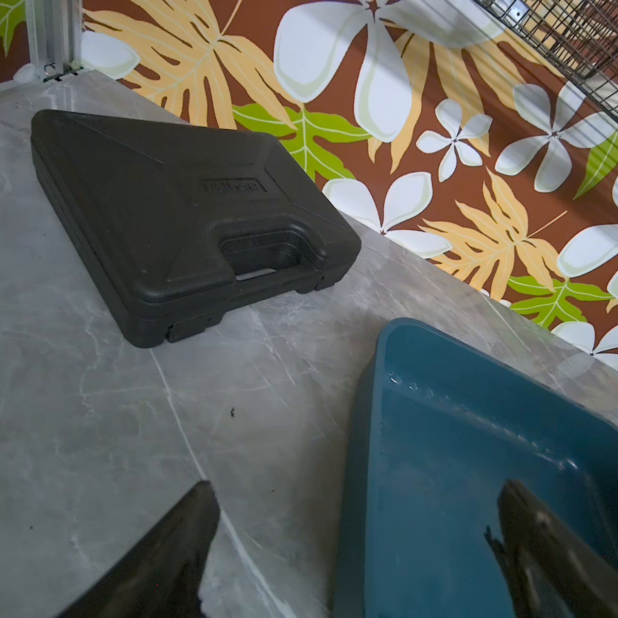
- left-right and up-down from the gripper axis to the large black moulded case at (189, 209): 0.13 m to the left and 0.03 m up
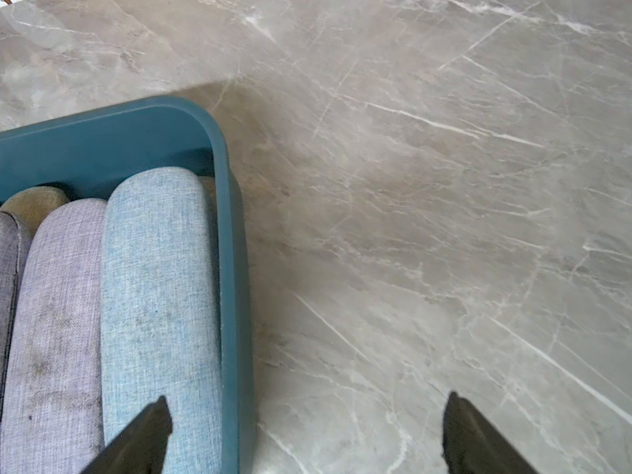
- left-right and up-down from the gripper axis to the dark teal storage box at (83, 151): 0.15 m to the left and 0.02 m up
